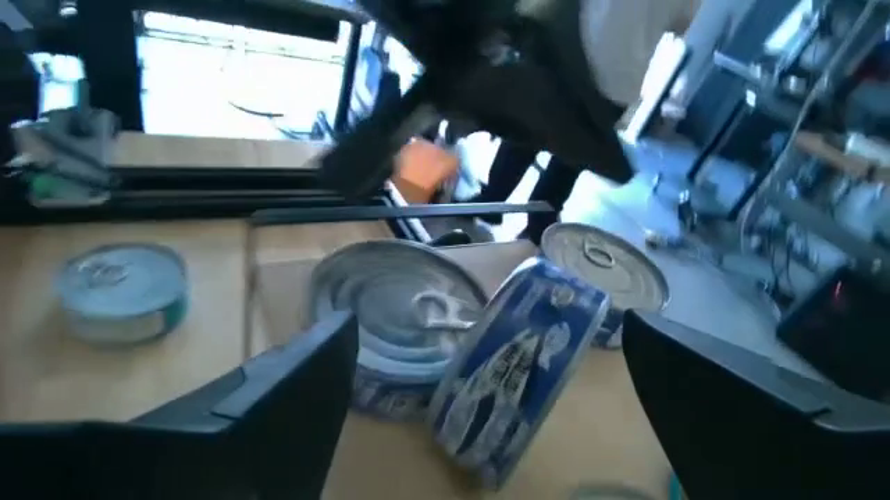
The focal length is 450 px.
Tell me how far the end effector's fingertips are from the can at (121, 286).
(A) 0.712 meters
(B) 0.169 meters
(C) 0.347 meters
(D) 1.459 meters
(C)

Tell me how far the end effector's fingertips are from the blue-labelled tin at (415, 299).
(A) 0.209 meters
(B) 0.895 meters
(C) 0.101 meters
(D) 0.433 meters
(C)

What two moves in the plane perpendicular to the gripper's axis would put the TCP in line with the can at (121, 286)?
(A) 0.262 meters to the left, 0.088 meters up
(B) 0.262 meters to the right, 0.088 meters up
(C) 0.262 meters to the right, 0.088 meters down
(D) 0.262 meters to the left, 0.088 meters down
(D)

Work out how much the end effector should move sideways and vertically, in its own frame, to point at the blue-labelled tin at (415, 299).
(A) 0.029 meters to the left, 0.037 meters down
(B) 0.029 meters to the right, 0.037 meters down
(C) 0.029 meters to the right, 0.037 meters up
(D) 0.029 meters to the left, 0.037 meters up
(A)

